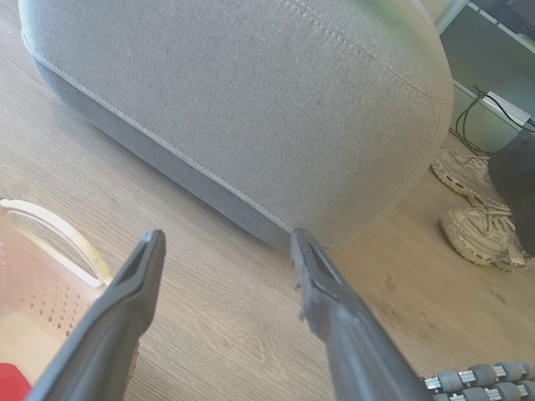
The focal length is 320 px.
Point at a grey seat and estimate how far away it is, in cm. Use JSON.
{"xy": [264, 82], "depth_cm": 33.8}
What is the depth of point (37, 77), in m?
0.591
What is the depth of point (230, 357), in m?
0.415
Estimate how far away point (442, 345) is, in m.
0.592
